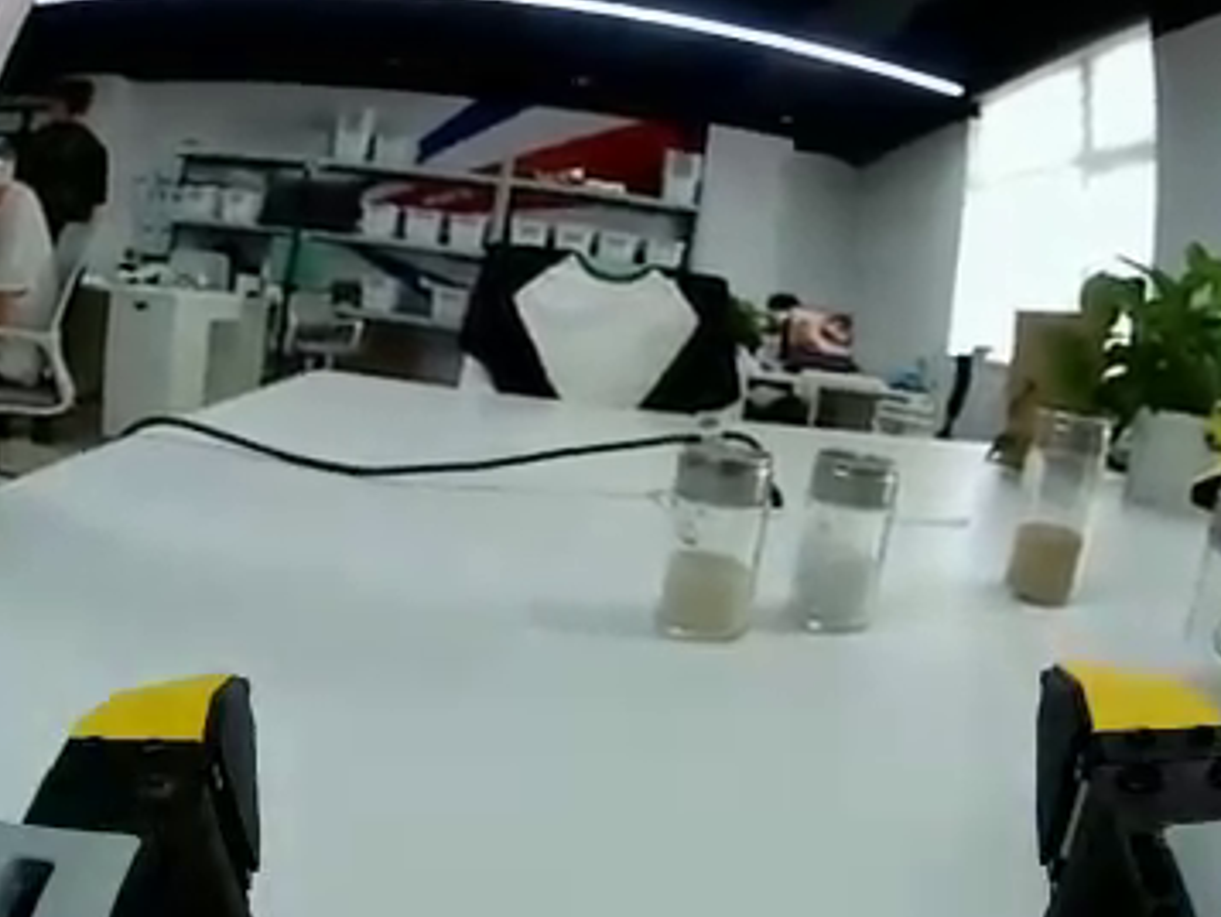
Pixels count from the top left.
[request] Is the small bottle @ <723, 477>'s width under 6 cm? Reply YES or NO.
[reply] YES
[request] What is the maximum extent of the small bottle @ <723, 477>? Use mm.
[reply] 94 mm
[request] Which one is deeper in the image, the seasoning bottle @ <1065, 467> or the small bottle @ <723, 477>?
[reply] the seasoning bottle
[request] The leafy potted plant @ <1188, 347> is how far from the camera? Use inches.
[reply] 30 in
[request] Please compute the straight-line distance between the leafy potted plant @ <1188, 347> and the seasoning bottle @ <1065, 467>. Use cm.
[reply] 59 cm
